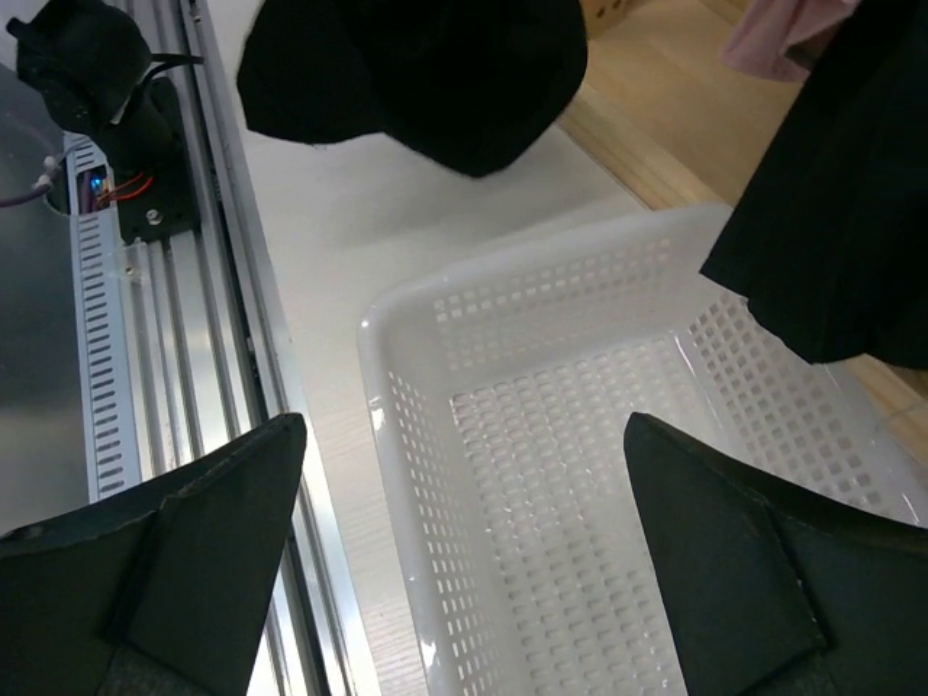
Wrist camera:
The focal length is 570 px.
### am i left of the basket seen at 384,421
No.

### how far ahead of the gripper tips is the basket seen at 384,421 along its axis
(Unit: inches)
3.7 in.

